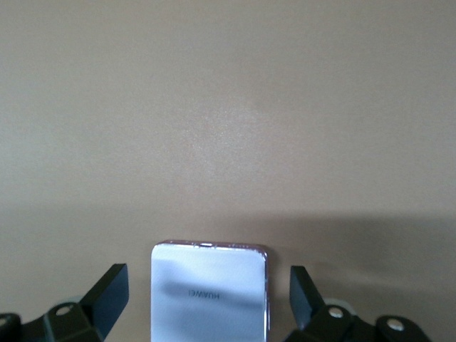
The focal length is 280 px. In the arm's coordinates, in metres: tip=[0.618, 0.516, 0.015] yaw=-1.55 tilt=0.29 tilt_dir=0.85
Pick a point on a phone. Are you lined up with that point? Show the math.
Phone: pixel (209, 295)
Where the gripper would land: (217, 266)
Offset right in the image ≈ -0.005 m
Offset up in the image ≈ -0.020 m
Image right, in the arm's axes = (cos(yaw), sin(yaw)) = (cos(-1.55), sin(-1.55)) = (0.021, -1.000)
Image up, in the arm's axes = (-sin(yaw), cos(yaw)) = (1.000, 0.021)
Move = offset right × image right + offset up × image up = -0.005 × (0.021, -1.000) + (-0.020) × (1.000, 0.021) = (-0.020, 0.005) m
Goal = tip + move = (0.618, 0.516) + (-0.020, 0.005) = (0.598, 0.521) m
Length of the move = √((-0.020)² + 0.005²) = 0.021 m
Lined up (within 0.02 m)? 0.021 ≥ 0.02, so no
